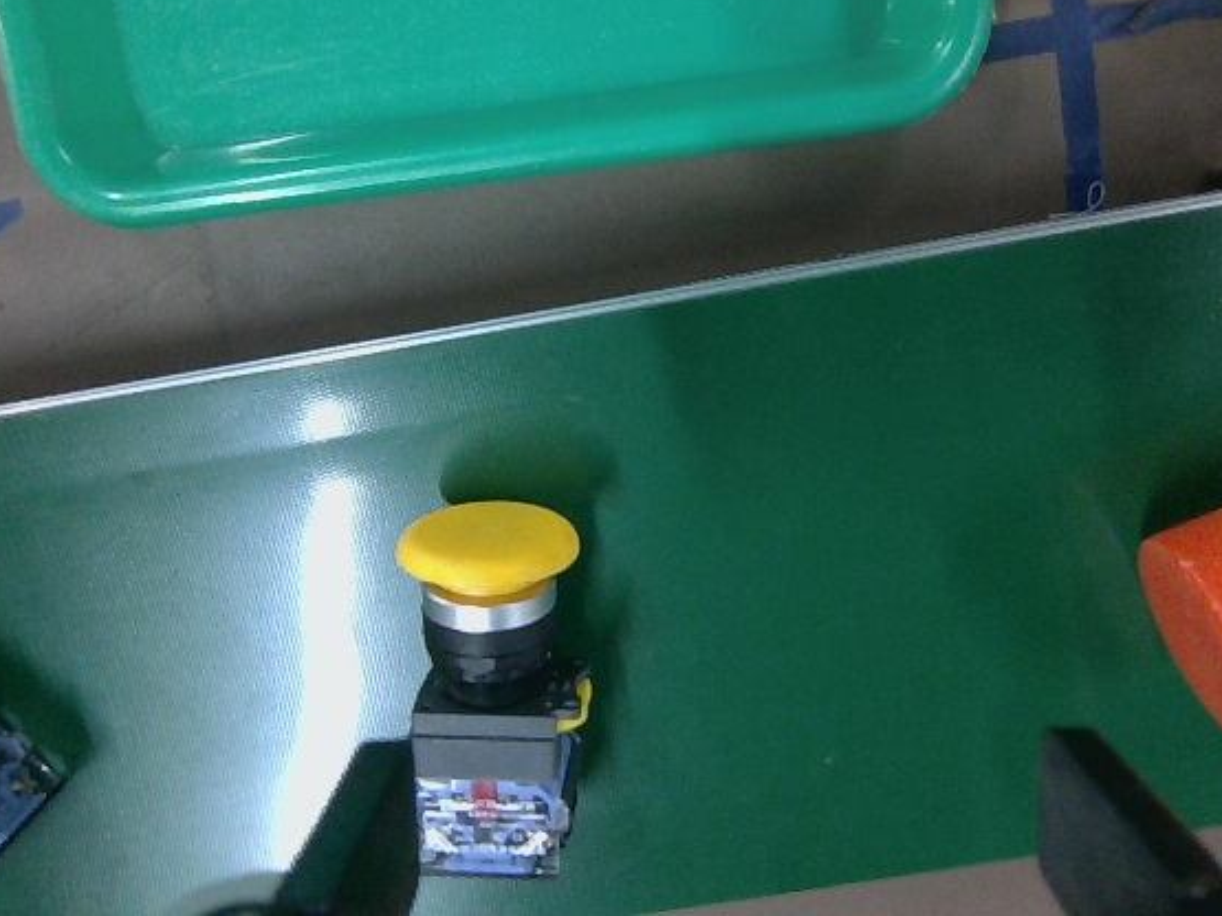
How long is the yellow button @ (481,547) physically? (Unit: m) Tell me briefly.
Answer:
Taking its longest dimension, the yellow button @ (481,547) measures about 0.039 meters.
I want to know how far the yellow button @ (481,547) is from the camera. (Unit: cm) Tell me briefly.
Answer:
The depth of the yellow button @ (481,547) is 22.0 centimeters.
